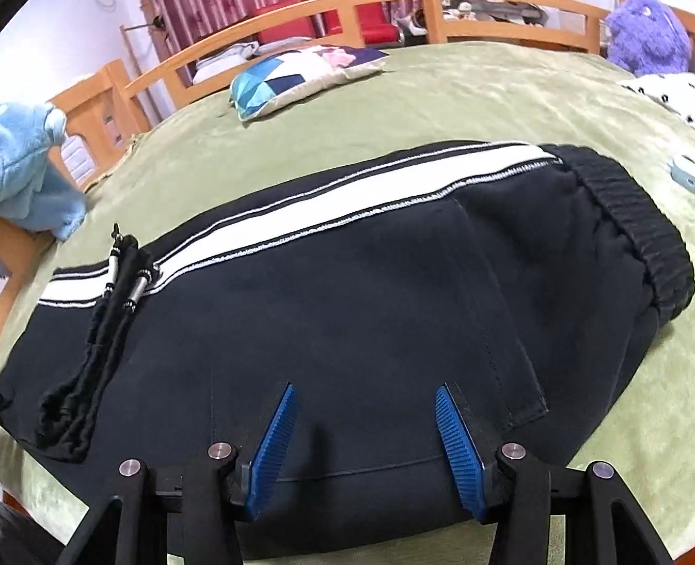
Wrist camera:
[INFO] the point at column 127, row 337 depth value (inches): 8.1
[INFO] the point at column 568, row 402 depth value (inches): 4.2
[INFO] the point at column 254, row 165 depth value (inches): 15.9
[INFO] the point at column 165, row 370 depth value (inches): 6.7
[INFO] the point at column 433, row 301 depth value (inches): 6.3
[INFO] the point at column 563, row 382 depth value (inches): 4.4
